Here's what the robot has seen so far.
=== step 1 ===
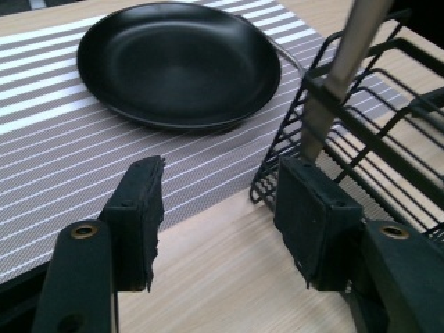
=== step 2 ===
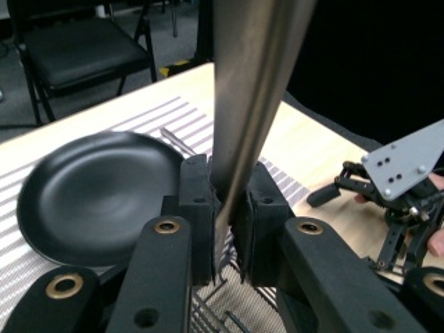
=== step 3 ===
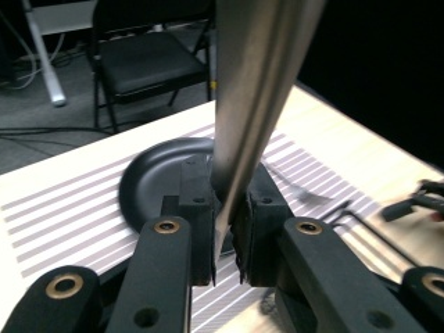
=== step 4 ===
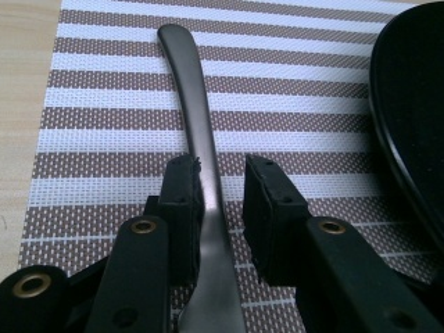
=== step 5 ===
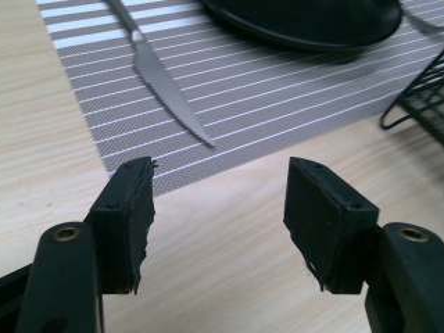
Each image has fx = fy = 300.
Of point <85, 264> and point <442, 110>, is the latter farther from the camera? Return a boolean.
true
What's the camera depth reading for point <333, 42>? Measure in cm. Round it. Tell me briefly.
Somewhere near 26 cm.
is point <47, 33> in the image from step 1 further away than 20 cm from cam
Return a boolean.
true
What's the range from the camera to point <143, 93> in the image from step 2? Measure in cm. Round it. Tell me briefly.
Depth: 54 cm.
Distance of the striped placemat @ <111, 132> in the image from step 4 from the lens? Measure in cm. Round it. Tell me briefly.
12 cm from the camera.
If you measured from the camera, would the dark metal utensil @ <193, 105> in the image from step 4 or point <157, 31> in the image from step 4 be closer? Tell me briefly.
the dark metal utensil @ <193, 105> in the image from step 4
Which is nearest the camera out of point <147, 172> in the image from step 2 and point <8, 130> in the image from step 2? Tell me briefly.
Point <147, 172> in the image from step 2.
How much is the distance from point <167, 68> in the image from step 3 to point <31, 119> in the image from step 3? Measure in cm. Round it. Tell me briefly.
That's roughly 87 cm.
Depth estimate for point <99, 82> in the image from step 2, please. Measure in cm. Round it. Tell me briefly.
It's roughly 99 cm from the lens.
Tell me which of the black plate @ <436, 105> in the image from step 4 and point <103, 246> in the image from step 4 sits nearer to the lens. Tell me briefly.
Point <103, 246> in the image from step 4 is nearer the lens.
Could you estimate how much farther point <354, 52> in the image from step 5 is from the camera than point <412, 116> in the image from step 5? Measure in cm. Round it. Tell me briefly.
8 cm farther.
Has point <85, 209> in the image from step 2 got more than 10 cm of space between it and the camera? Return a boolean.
true
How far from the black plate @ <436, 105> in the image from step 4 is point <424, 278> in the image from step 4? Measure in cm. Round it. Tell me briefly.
Looks like 9 cm.
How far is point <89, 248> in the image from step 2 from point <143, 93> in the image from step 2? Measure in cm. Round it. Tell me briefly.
They're about 31 cm apart.
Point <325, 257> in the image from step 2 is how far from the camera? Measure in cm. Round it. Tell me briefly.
Roughly 6 cm from the viewpoint.
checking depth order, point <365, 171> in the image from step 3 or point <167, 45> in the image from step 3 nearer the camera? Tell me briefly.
I'd say point <365, 171> in the image from step 3.
